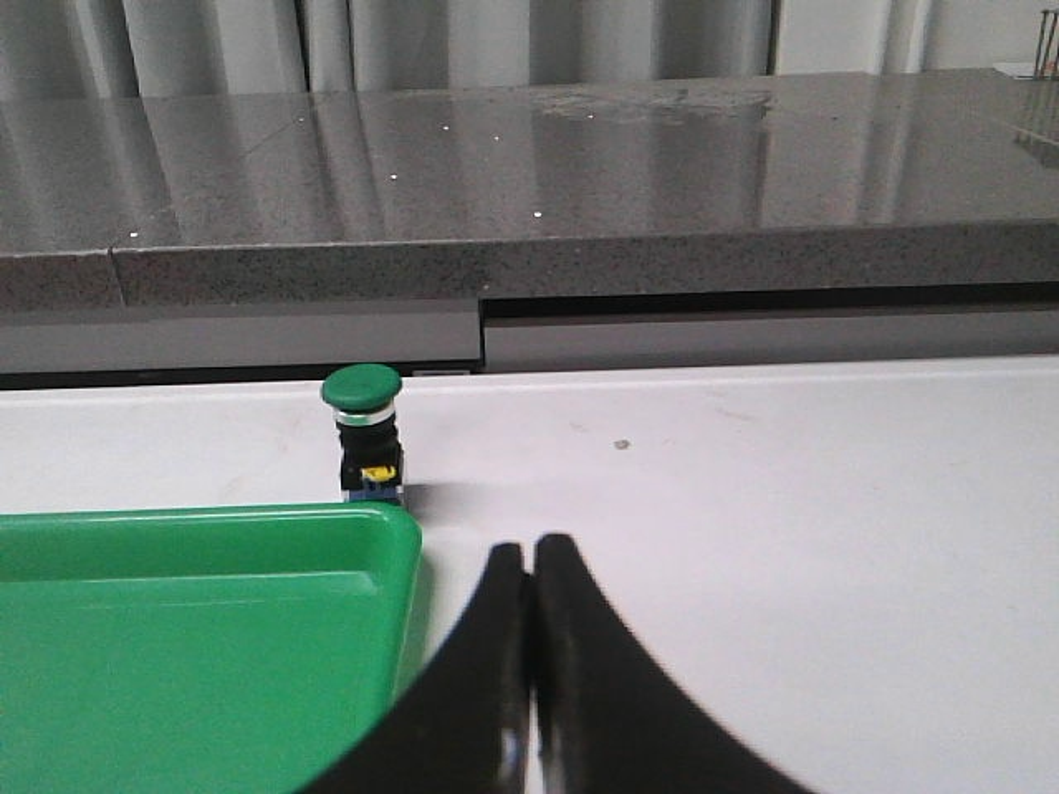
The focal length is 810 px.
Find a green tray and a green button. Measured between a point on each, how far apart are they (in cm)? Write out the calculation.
Green tray: at (189, 649), depth ≈ 34.9 cm
Green button: at (361, 387), depth ≈ 38.9 cm
Gap in the image plane ≈ 12.8 cm
Depth gap = 38.9 − 34.9 = 4.0 cm
Straight-line distance = √(gap in the image plane² + depth gap²) = √(12.8² + 4.0²) = 13.4 cm
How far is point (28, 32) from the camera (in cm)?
108.5
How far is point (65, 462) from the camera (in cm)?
48.5
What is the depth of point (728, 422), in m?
0.49
